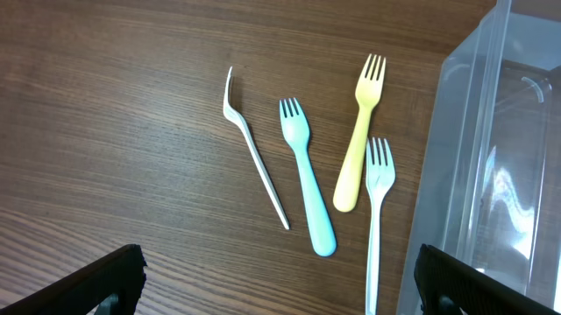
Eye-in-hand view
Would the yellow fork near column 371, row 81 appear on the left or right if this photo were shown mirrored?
Left.

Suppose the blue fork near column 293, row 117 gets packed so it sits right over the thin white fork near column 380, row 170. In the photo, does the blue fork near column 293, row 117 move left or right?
Right.

